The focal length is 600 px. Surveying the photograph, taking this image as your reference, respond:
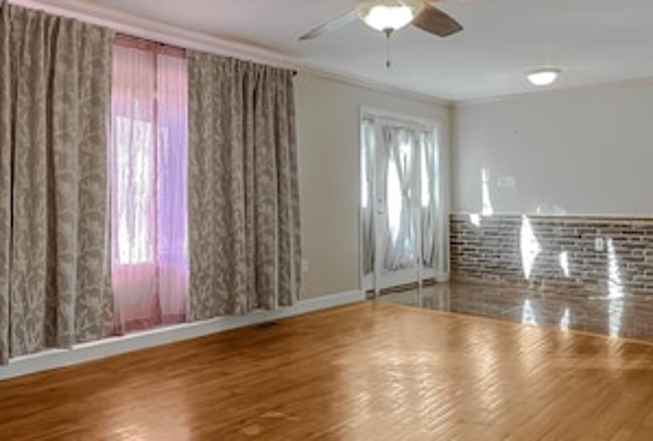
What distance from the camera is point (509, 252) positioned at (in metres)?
8.23

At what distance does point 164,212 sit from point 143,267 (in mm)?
460

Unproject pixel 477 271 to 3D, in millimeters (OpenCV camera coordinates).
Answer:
(1937, 668, 8461)

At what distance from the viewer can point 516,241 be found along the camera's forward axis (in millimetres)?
8188

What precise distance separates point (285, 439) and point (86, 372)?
5.50 feet

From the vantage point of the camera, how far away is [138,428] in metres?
2.97

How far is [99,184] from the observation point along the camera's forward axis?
3.97 metres

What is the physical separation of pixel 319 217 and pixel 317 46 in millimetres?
1776

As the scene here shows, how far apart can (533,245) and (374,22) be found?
17.8ft

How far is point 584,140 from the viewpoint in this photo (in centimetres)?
770

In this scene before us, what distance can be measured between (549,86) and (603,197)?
1460 millimetres

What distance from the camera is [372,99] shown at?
275 inches

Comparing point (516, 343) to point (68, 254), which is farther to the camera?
point (516, 343)

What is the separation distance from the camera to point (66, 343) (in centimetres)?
380

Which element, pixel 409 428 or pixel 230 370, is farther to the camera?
pixel 230 370

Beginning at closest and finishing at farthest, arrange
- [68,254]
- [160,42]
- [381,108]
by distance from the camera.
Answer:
[68,254] < [160,42] < [381,108]

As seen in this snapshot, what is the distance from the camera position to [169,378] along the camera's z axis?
3809 millimetres

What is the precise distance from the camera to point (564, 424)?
3.30m

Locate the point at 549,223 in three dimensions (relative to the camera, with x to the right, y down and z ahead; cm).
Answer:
(268, 2, 796)

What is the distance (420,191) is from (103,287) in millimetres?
4896

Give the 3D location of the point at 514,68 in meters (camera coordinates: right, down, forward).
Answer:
(1.86, -1.57, 6.43)

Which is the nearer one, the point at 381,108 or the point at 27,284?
the point at 27,284

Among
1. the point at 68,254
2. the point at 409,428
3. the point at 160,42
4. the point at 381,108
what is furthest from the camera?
the point at 381,108
